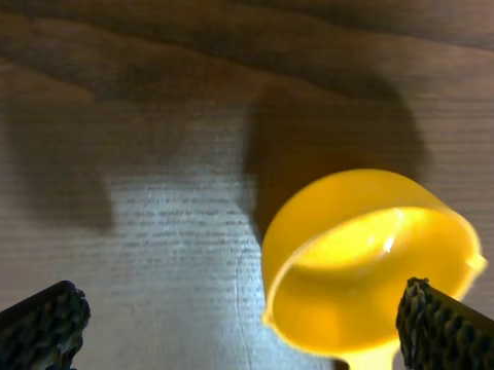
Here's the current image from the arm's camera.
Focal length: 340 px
Before grasping the yellow scoop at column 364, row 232, what lateral and vertical alignment move is needed? (Unit: millimeters)
=> Right by 46 millimetres; up by 1 millimetre.
How far does the TCP still need to travel forward to reach the level of the yellow scoop? (Unit: millimeters)
=> 34 millimetres.
